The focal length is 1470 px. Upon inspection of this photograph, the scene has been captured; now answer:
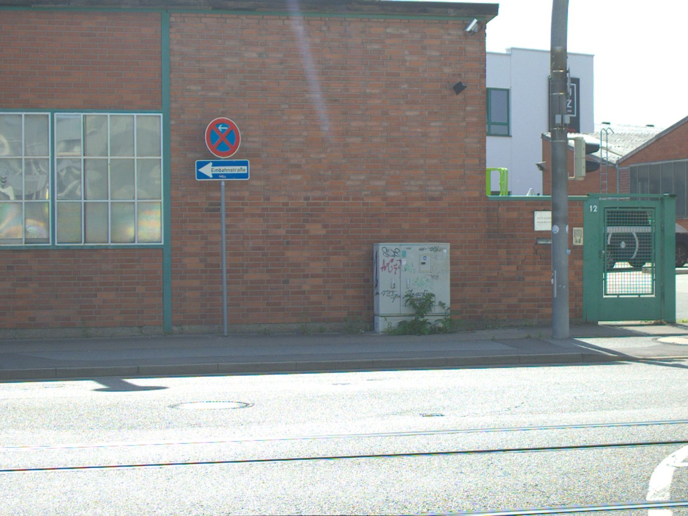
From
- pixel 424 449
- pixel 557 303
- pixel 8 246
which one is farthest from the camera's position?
pixel 557 303

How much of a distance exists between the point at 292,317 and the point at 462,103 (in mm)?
4242

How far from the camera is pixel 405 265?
22383 mm

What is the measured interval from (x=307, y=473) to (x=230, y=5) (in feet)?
44.5

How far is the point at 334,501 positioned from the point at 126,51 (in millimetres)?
14616

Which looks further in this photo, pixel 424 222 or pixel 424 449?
pixel 424 222

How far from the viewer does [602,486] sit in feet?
28.9

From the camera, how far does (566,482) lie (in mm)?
8962

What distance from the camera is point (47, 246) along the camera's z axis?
2176 centimetres

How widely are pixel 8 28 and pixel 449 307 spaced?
7.77 metres

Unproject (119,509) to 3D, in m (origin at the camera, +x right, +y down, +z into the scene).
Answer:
(-1.26, 1.40, 8.28)

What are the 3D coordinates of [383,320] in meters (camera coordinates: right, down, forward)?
(0.61, 0.96, 22.78)

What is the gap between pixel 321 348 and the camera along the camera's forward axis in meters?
20.8

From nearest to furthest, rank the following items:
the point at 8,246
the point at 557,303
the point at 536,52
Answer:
the point at 8,246
the point at 557,303
the point at 536,52

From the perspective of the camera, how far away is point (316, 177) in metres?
22.5

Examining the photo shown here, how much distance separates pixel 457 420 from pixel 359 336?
9.60 metres

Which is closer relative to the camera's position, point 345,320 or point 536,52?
point 345,320

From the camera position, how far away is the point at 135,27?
864 inches

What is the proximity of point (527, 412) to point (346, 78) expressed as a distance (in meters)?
10.3

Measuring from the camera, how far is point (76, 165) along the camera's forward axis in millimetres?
21833

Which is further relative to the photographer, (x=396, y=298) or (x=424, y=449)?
(x=396, y=298)

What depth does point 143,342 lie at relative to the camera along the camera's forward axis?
21.4 m

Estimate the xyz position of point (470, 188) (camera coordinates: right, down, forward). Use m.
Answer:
(1.97, -1.09, 23.03)
